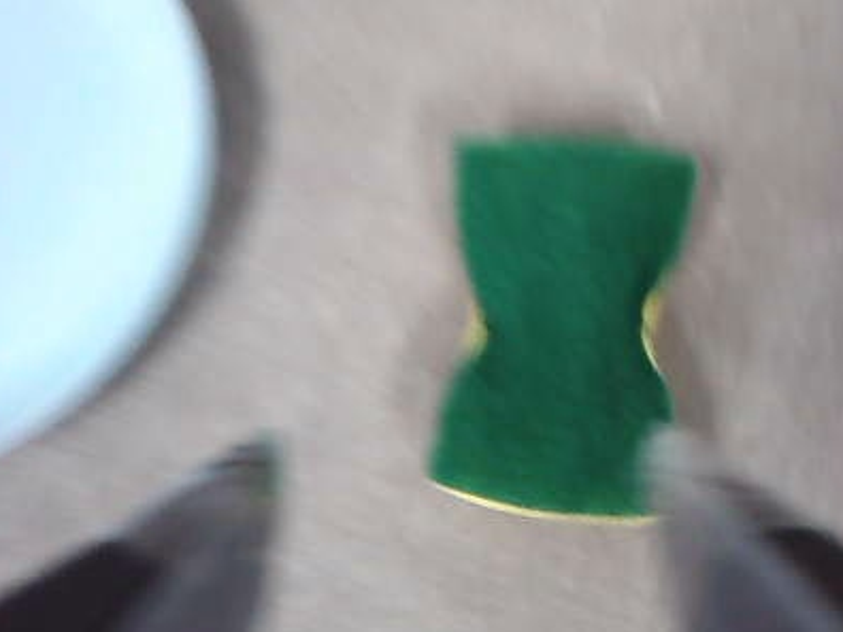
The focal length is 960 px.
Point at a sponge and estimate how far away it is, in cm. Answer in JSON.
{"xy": [573, 222], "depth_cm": 25.3}
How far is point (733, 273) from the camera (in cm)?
28.4
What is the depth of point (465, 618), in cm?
27.5
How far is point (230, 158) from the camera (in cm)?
30.6
